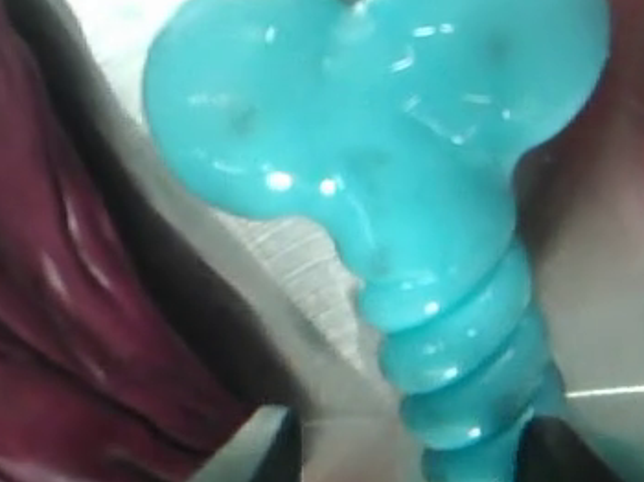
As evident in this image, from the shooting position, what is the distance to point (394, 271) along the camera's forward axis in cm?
11.5

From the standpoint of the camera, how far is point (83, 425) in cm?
12.8

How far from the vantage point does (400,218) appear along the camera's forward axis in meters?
0.112

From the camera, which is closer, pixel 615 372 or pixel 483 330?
pixel 483 330

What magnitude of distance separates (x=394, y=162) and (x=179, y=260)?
0.050 metres

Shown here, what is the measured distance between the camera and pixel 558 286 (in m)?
0.145

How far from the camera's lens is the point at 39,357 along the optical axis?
127 millimetres

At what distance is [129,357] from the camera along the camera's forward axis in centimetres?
13.4

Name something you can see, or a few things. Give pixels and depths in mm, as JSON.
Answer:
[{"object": "turquoise rubber bone", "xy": [411, 124], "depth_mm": 112}]

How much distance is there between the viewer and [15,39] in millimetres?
132

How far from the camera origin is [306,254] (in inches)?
5.77

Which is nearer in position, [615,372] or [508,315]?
[508,315]

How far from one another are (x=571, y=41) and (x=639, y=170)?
0.036m

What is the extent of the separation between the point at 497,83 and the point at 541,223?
0.038 metres

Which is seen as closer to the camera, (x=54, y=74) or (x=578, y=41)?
(x=578, y=41)

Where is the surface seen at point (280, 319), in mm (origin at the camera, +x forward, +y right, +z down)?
(151, -7, 13)

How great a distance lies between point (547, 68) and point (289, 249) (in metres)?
0.055

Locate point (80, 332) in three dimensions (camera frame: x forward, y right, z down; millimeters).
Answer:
(131, -34, 13)
